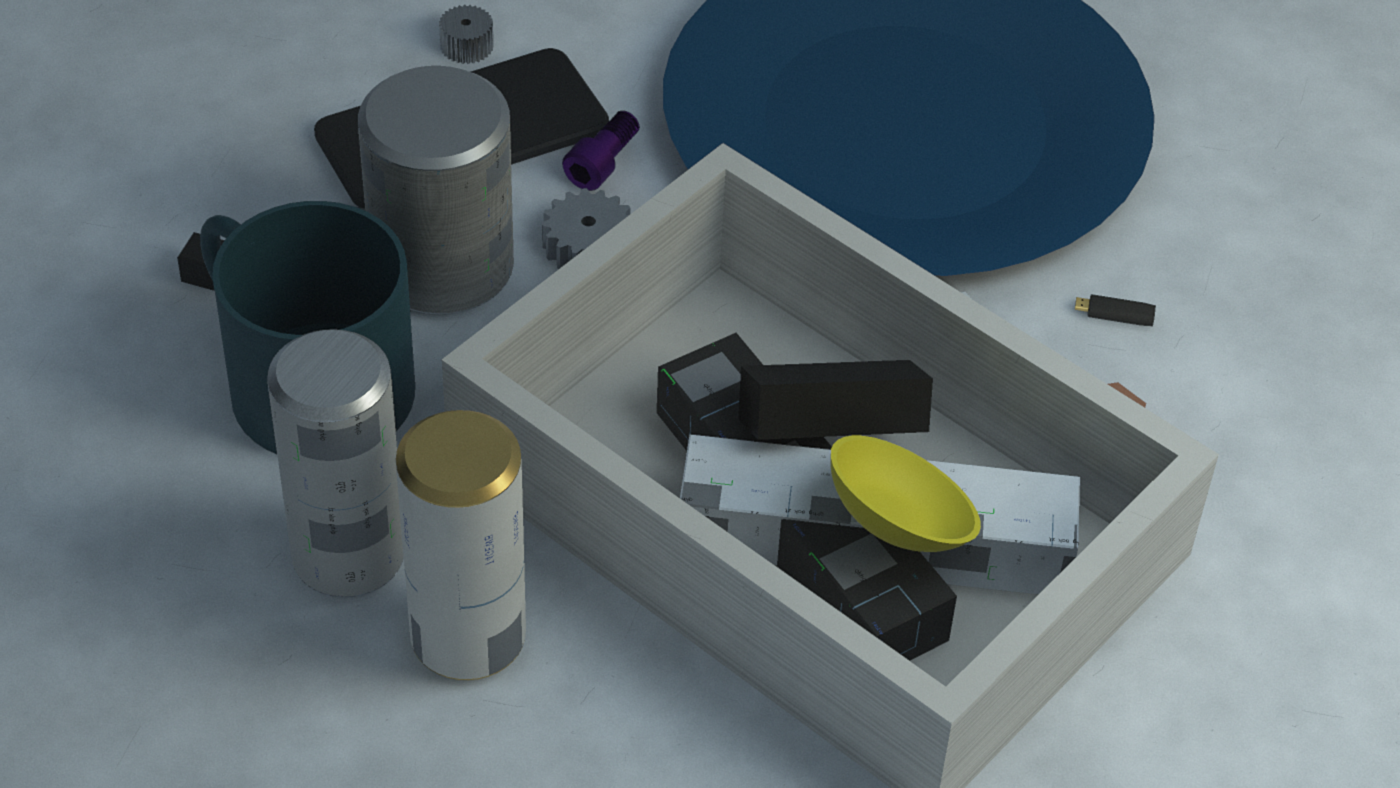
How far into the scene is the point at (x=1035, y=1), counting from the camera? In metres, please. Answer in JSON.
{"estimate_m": 1.51}
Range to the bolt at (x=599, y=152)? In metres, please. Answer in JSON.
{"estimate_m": 1.40}
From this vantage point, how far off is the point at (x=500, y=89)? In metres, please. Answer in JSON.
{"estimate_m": 1.46}
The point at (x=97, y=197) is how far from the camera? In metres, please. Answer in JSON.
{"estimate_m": 1.40}
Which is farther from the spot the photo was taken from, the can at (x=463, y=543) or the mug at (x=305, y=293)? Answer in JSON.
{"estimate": "mug"}
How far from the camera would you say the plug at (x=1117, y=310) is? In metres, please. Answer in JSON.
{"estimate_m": 1.36}
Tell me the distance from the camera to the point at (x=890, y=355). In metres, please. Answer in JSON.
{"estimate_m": 1.32}
